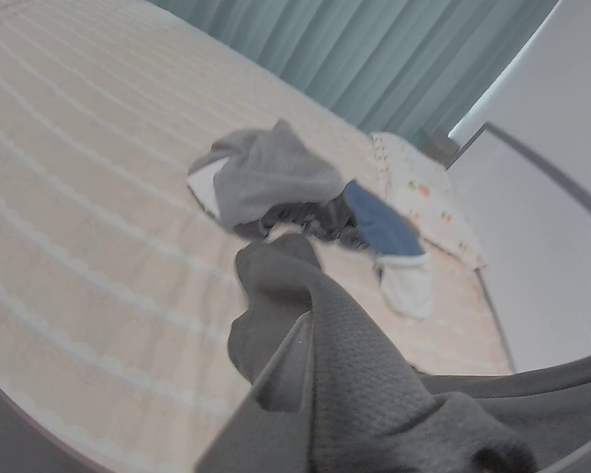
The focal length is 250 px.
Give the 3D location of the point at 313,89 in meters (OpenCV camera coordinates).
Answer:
(0.094, -0.891, 1.333)

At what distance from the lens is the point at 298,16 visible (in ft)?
3.450

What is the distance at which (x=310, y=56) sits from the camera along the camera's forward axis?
119.8 cm

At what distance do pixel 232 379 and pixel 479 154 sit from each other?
1246mm

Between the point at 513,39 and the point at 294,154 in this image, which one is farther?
the point at 513,39

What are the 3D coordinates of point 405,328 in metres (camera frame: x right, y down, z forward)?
(0.201, 0.181, 0.433)

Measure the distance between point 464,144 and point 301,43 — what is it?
3.651ft

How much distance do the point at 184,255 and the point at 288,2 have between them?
1.495 m

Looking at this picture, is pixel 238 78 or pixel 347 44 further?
pixel 347 44

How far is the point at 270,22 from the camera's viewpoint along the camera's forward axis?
3.611 feet

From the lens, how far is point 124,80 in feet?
1.431

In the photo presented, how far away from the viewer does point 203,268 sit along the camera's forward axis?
0.323m

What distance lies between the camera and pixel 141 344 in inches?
9.22

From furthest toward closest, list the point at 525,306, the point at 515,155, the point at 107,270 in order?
the point at 515,155
the point at 525,306
the point at 107,270

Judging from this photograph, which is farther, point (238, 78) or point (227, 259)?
point (238, 78)

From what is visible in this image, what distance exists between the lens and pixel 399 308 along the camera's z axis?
428mm

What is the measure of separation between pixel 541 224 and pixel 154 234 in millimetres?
948

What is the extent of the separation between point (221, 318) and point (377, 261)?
1.069ft

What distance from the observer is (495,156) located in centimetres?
80.5

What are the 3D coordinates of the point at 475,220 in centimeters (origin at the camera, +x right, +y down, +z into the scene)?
(69.3, -3.6, 80.2)

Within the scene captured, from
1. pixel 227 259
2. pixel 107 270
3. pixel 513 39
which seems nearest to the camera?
pixel 107 270

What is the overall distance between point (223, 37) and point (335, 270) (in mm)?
1585

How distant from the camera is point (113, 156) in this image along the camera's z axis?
0.332 metres
